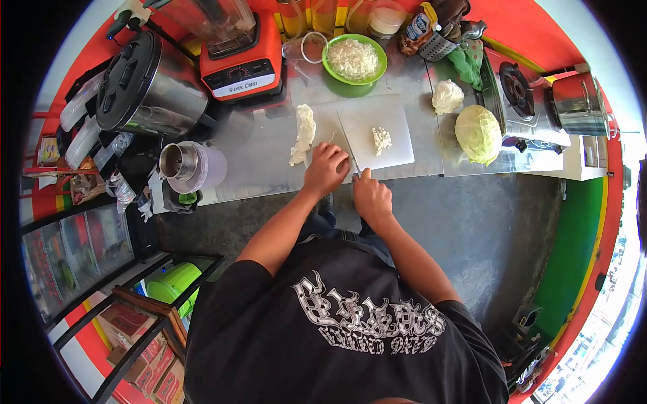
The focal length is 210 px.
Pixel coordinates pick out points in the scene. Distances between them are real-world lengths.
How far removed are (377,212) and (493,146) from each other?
1.341 feet

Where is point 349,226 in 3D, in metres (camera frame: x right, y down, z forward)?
(0.088, 0.145, 1.386)

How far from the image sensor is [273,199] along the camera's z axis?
52.75 inches

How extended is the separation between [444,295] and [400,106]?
0.505 meters

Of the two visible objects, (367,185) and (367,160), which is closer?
(367,185)

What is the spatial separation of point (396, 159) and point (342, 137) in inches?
6.35

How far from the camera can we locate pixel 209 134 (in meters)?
0.513

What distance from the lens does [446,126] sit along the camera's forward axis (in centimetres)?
57.5

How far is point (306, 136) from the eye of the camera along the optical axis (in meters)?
0.516

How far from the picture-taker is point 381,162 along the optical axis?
0.545 meters

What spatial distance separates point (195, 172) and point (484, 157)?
2.458 feet

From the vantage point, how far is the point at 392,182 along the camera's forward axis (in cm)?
137.8

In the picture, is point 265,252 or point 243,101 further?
point 243,101

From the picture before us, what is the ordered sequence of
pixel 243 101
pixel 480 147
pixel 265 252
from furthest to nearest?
pixel 243 101, pixel 480 147, pixel 265 252

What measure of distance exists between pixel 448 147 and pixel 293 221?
0.535 metres

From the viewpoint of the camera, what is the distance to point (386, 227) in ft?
1.425

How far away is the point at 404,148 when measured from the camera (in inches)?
21.49

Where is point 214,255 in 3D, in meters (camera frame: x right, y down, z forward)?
(-0.960, 0.405, 1.399)

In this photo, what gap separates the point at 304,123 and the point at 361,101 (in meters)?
0.168

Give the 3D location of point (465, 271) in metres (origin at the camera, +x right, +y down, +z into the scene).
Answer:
(1.165, 0.600, 1.529)

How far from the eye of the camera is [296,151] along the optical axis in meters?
0.524

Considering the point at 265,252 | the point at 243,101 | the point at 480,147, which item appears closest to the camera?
the point at 265,252
